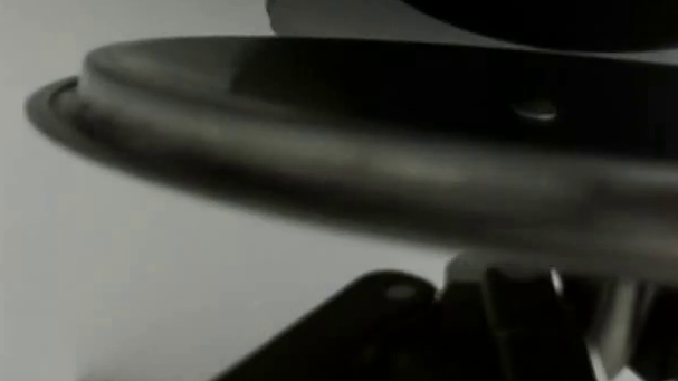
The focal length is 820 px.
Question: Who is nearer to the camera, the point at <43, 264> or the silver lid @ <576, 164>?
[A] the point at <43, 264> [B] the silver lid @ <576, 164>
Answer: B

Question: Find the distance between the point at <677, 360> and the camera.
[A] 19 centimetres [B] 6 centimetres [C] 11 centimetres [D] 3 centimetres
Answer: C

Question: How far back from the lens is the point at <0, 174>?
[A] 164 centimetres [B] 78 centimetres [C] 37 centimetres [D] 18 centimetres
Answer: C

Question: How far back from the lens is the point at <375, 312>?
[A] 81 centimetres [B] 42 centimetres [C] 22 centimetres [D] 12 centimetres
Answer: D

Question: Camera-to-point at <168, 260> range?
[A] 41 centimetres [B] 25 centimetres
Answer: A

